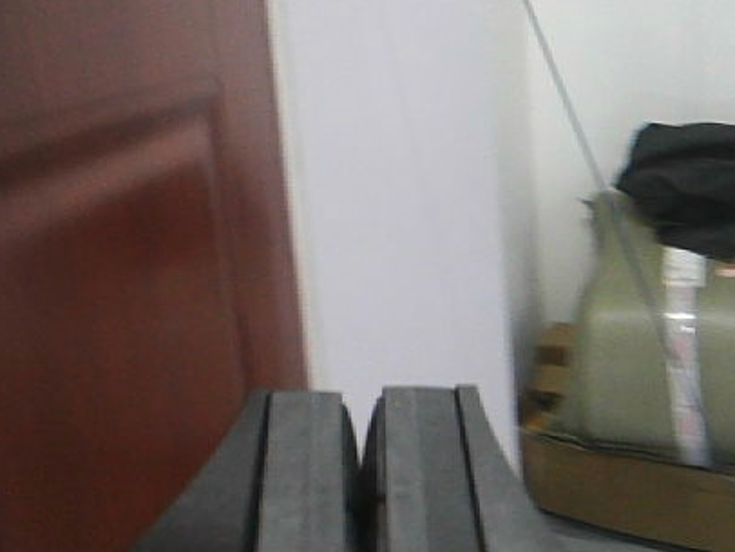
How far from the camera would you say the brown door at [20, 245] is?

Approx. 2 ft.

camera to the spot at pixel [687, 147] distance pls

Approx. 7 ft.

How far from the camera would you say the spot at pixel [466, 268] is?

Approx. 5 ft.

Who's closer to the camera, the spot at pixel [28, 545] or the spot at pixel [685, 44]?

The spot at pixel [28, 545].

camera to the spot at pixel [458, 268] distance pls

Approx. 5 ft.

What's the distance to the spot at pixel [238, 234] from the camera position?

Approx. 3 ft.

